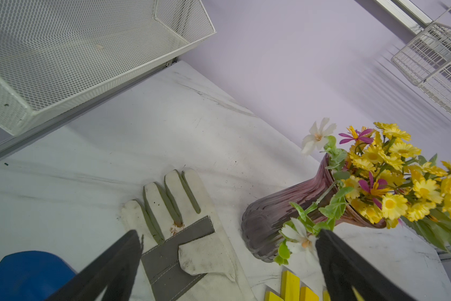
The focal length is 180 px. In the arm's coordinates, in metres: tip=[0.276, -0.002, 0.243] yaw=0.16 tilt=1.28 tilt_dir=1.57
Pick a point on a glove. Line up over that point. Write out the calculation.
Glove: pixel (190, 202)
Where the gripper would land: (153, 292)
Gap right in the image ≈ 0.030 m
Gap up in the image ≈ 0.123 m
Image right, in the arm's axes = (cos(yaw), sin(yaw)) = (cos(0.16), sin(0.16)) = (0.987, 0.159)
Image up, in the arm's axes = (-sin(yaw), cos(yaw)) = (-0.159, 0.987)
Move = gap right * image right + gap up * image up = 0.030 * (0.987, 0.159) + 0.123 * (-0.159, 0.987) = (0.010, 0.126) m
Goal = tip + move = (0.276, -0.002) + (0.010, 0.126) = (0.286, 0.124) m
Length of the move = sqrt(0.010^2 + 0.126^2) = 0.126 m
Lined up before the move (within 0.02 m)? 0.126 >= 0.02, so no
